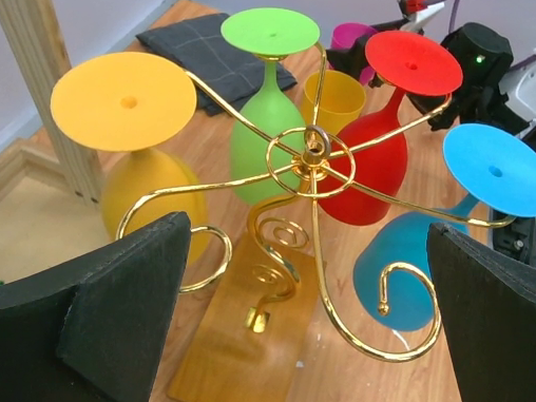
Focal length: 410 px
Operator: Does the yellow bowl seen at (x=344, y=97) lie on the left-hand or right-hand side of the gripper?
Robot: Right
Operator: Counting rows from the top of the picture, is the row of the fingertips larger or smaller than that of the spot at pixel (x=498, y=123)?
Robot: Larger
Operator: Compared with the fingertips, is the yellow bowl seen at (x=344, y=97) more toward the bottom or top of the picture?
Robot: Top
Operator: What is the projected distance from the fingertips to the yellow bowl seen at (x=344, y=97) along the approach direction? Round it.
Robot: About 37 cm
